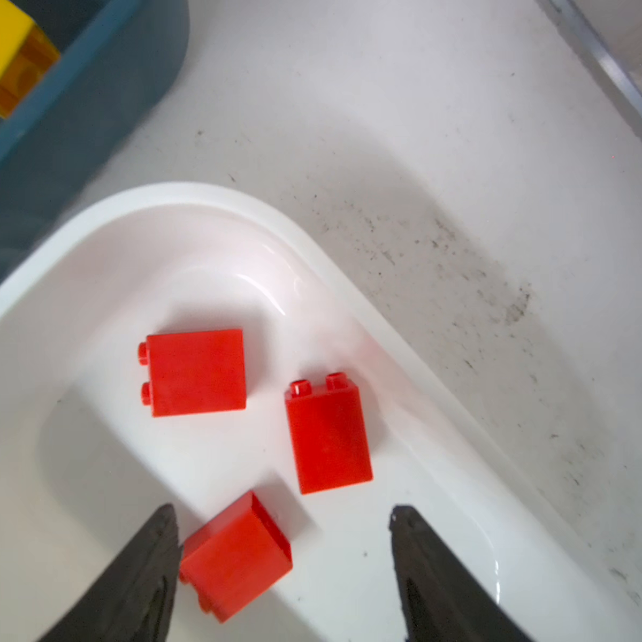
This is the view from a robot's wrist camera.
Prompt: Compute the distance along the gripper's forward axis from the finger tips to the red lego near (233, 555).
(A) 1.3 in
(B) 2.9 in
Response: (A) 1.3 in

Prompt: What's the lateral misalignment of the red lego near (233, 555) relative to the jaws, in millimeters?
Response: left: 19 mm

